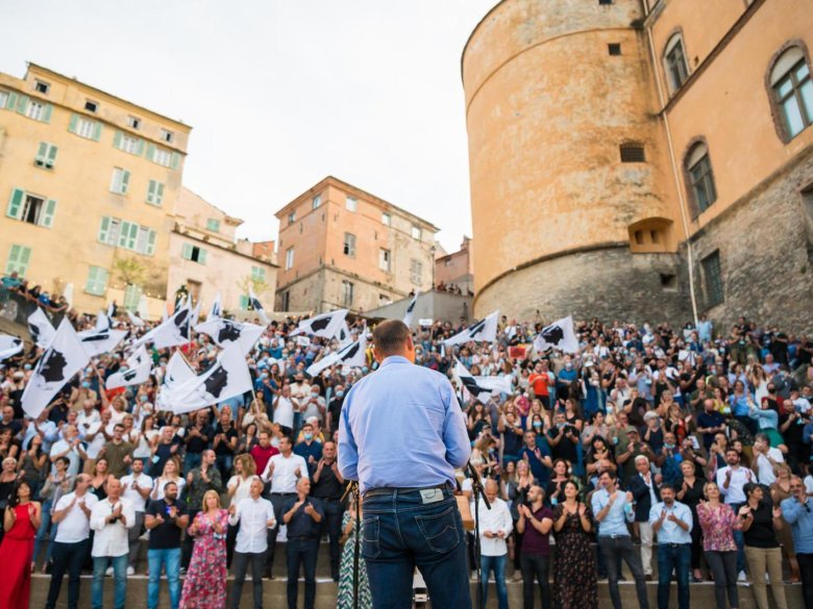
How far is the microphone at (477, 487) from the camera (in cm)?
344.3
